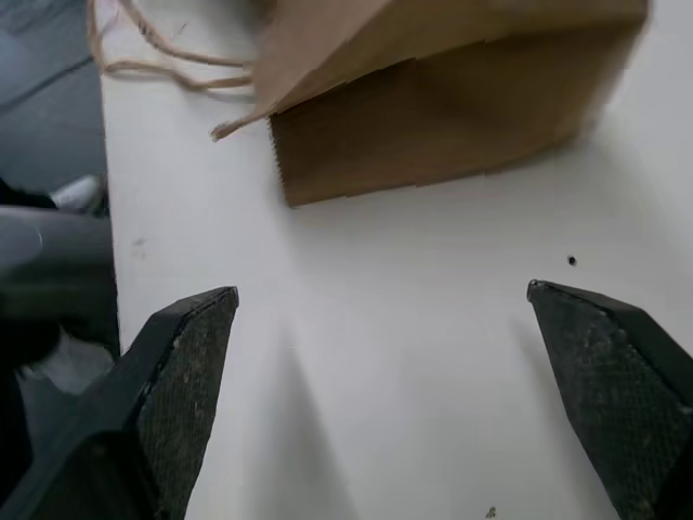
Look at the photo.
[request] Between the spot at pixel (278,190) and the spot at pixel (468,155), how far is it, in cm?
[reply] approximately 7.4 cm
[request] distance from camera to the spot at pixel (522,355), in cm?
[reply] approximately 12.6 cm
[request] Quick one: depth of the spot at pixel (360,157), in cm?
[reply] approximately 16.3 cm
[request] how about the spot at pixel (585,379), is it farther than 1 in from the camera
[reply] yes
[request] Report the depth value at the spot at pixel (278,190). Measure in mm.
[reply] approximately 169 mm
